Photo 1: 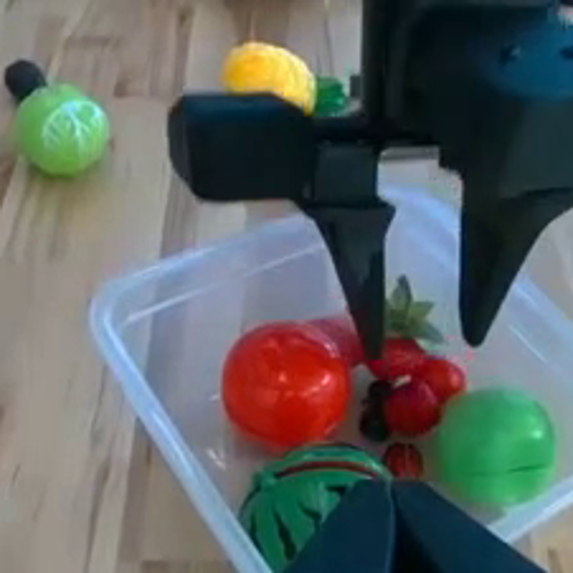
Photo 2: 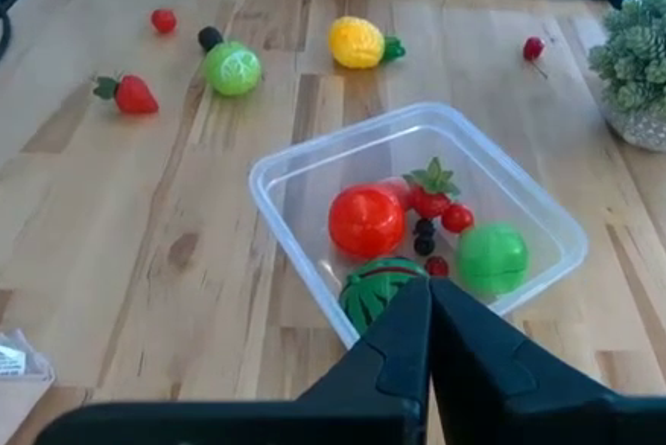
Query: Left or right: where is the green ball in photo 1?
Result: Left.
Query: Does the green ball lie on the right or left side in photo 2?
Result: Right.
